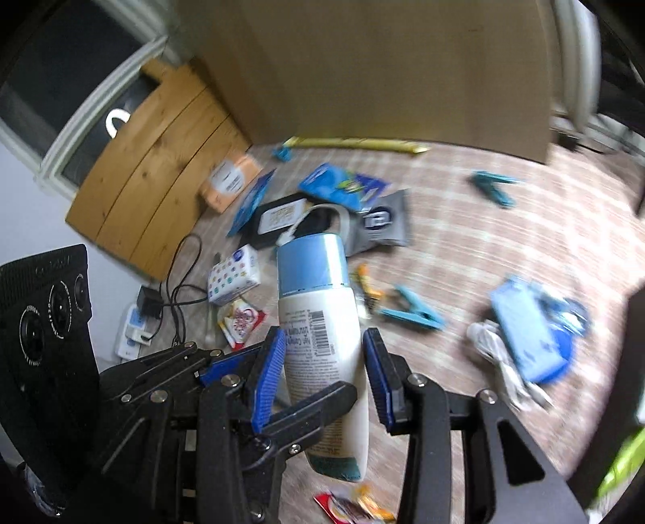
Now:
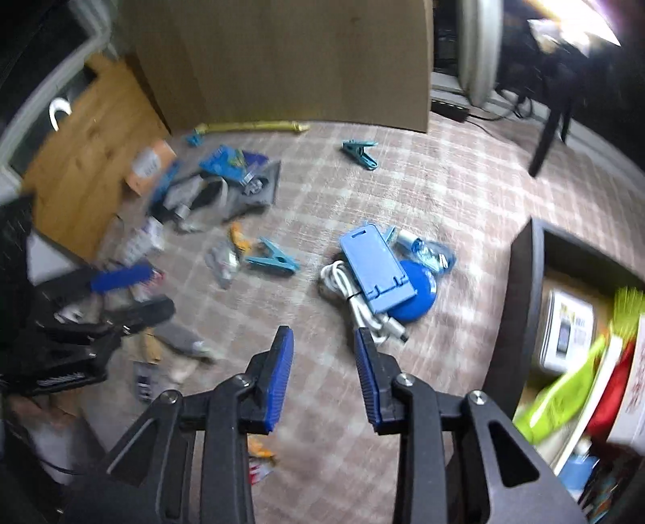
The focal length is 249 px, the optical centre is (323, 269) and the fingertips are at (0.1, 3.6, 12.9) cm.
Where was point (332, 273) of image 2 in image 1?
[483, 334]
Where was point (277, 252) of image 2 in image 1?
[421, 306]
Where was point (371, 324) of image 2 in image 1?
[517, 390]
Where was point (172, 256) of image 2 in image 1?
[272, 293]
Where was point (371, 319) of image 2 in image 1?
[517, 385]
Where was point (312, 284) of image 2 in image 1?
[456, 344]
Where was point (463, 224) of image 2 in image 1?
[593, 278]
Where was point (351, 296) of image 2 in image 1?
[500, 360]
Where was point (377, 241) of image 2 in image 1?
[526, 299]
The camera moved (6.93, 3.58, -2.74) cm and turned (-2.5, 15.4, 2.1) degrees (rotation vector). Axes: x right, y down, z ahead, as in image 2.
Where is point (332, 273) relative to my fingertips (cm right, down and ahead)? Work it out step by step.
Match in image 1: (483, 334)
Lens distortion: too large to triangulate
Depth by eye: about 20.9 cm
Right of the camera = (x - centre x) * depth / focal length = (332 - 323) * 20.9 / 249 = 0.8 cm
Down from the camera = (y - centre y) * depth / focal length = (273 - 269) * 20.9 / 249 = 0.3 cm
Offset = (right, down, depth) - fingertips = (0.8, 0.3, 20.9) - (0.1, 3.6, 12.9) = (0.7, -3.3, 8.0) cm
Between the fingers? no
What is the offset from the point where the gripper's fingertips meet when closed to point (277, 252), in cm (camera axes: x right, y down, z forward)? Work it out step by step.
Match in image 1: (421, 306)
Lens distortion: too large to triangulate
Depth by eye: about 23.4 cm
Right of the camera = (x - centre x) * depth / focal length = (277 - 323) * 23.4 / 249 = -4.3 cm
Down from the camera = (y - centre y) * depth / focal length = (252 - 269) * 23.4 / 249 = -1.6 cm
Offset = (right, down, depth) - fingertips = (-4.3, -1.6, 23.4) - (0.1, 3.6, 12.9) = (-4.4, -5.2, 10.5) cm
Between the fingers? no
